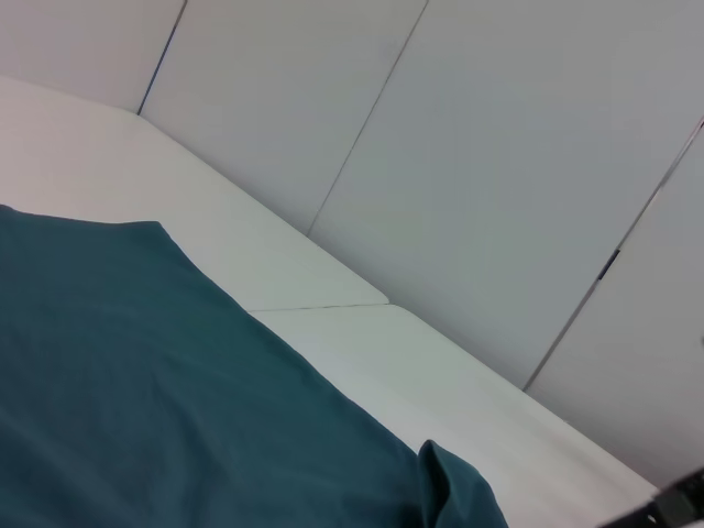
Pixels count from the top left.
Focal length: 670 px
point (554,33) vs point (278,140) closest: point (554,33)
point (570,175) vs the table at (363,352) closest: the table at (363,352)
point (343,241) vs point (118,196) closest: point (118,196)
